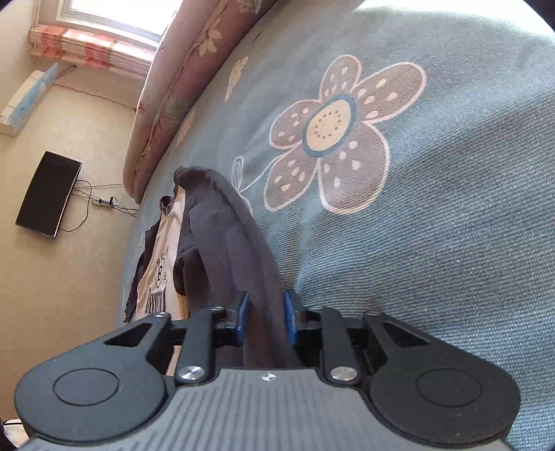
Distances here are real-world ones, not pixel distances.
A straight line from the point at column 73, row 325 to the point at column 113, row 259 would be 0.68 metres long.
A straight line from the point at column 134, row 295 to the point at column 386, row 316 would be 0.83 metres long.
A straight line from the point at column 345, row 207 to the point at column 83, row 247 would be 2.28 metres long.
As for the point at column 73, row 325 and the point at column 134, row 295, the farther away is the point at column 73, row 325.
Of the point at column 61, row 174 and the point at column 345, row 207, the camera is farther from the point at column 61, row 174.
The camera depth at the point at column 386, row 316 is 0.08 metres.
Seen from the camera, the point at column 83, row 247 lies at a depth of 1.76 metres.
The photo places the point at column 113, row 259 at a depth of 1.91 metres.
